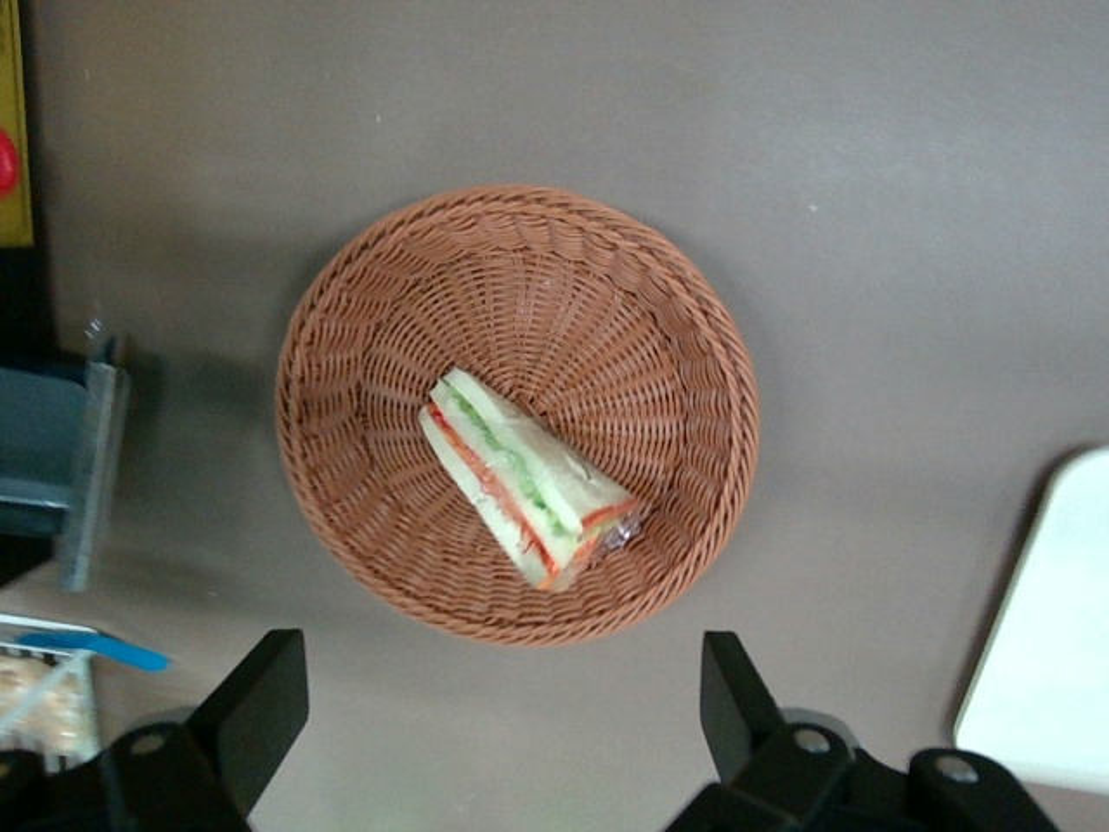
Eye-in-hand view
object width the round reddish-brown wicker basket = 0.29 m
